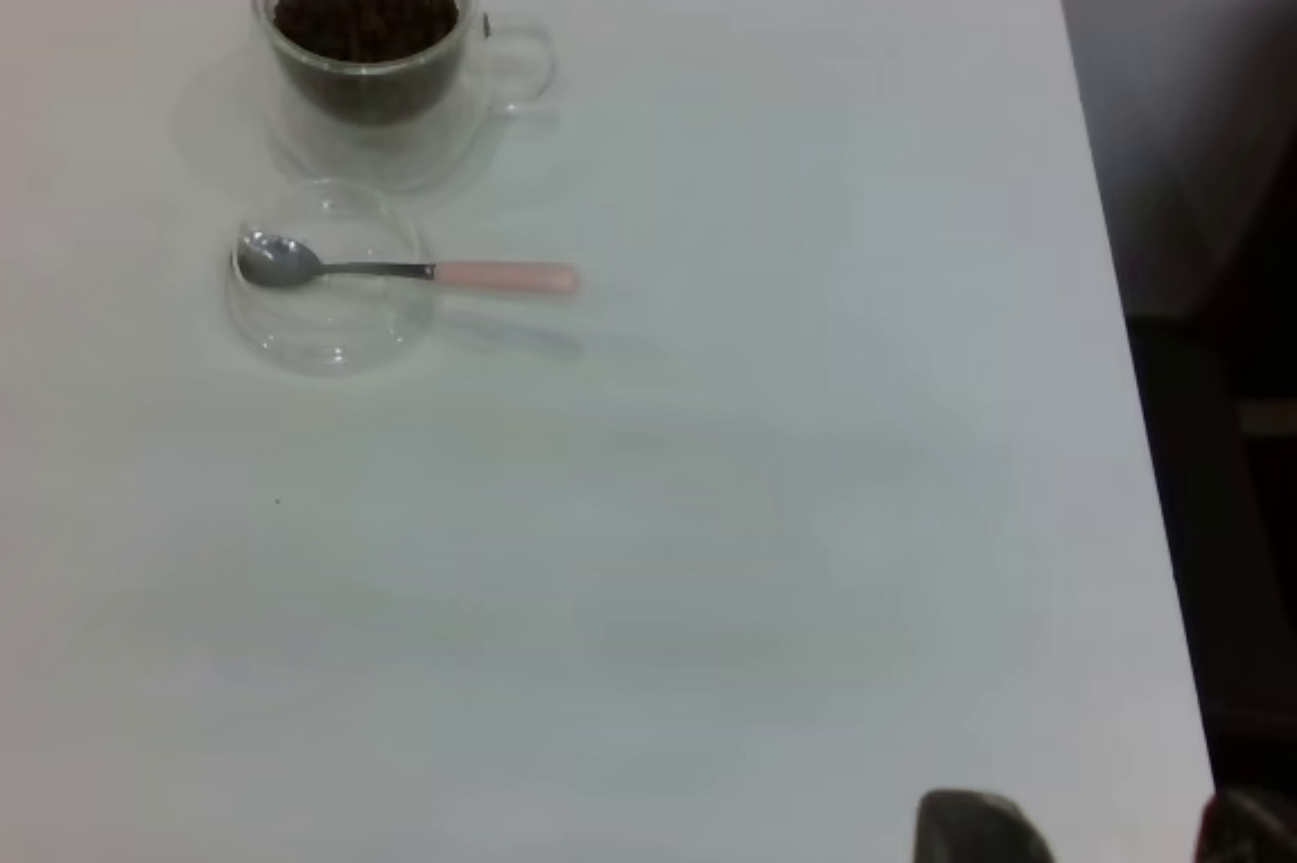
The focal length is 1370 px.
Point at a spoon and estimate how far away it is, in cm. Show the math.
Position in the image: (270, 260)
Edge pixels: (238, 260), (572, 268)
Span in the image = sqrt((572 - 238)^2 + (268 - 260)^2) = 334 px
Physical span: about 13.5 cm
Depth = focal length * physical span / span in the image = 1370 * 13.5 / 334 = 55.4 cm
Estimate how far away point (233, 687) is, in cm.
47.5
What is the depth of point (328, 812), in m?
0.457
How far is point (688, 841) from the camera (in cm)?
45.9
